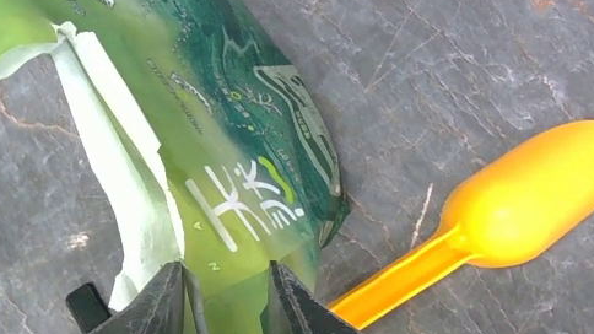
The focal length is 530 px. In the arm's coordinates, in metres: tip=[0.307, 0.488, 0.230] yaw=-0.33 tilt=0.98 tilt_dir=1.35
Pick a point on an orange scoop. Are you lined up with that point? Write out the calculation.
Orange scoop: pixel (539, 189)
Where the gripper would land if it went straight down: (232, 273)
Error right in the image ≈ 0.149 m
Error up in the image ≈ 0.041 m
Image right, in the arm's axes = (cos(yaw), sin(yaw)) = (cos(-0.33), sin(-0.33)) = (0.946, -0.324)
Image up, in the arm's axes = (-sin(yaw), cos(yaw)) = (0.324, 0.946)
Move = error right × image right + error up × image up = 0.149 × (0.946, -0.324) + 0.041 × (0.324, 0.946) = (0.154, -0.009) m
Target = tip + move = (0.307, 0.488) + (0.154, -0.009) = (0.461, 0.479) m
Length of the move = √(0.154² + (-0.009)²) = 0.154 m
Lined up (within 0.02 m)? 0.154 ≥ 0.02, so no
